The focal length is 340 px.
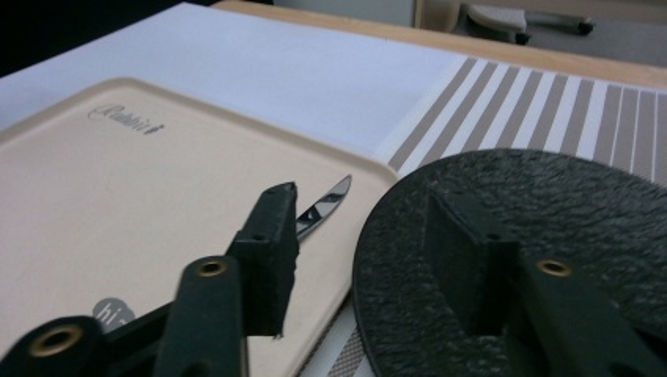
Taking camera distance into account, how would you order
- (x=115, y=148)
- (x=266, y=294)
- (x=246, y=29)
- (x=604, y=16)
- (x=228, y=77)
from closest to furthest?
(x=266, y=294)
(x=115, y=148)
(x=228, y=77)
(x=246, y=29)
(x=604, y=16)

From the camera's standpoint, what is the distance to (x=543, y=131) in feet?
0.937

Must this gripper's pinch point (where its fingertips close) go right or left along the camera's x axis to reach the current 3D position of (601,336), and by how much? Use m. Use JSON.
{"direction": "right", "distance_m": 0.032}

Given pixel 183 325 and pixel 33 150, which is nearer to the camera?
pixel 183 325

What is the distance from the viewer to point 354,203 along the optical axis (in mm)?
243

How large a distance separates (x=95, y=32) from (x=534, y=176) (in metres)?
0.774

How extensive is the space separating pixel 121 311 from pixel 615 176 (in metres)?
0.318

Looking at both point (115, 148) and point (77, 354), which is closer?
point (77, 354)

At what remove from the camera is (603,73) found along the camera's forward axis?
0.378 m

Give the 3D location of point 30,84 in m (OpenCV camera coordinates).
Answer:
(-0.383, -0.132, 0.431)

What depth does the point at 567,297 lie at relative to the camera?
0.195 feet

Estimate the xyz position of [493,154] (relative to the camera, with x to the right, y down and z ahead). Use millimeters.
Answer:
(112, -23, 238)

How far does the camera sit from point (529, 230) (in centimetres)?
20.9

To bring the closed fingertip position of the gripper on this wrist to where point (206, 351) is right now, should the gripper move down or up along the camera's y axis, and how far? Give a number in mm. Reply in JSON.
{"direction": "down", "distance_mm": 17}

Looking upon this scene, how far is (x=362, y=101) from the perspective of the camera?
340 mm

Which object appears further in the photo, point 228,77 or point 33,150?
point 228,77

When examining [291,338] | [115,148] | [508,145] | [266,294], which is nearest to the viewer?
[266,294]

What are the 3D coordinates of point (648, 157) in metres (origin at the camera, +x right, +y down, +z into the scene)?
(0.238, -0.023, 0.255)

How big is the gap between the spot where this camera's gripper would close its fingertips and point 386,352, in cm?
8.2

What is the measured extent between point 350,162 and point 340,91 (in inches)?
4.67

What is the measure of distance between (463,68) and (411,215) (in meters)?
0.235

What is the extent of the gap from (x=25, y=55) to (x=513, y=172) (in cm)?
74.4

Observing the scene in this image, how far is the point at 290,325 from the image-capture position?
0.187 meters

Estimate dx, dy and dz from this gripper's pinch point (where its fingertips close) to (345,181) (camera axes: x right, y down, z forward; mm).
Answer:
(0, -12, 145)

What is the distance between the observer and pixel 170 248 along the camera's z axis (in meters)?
0.230

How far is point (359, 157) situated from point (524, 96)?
18.4 centimetres

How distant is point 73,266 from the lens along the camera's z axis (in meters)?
0.227
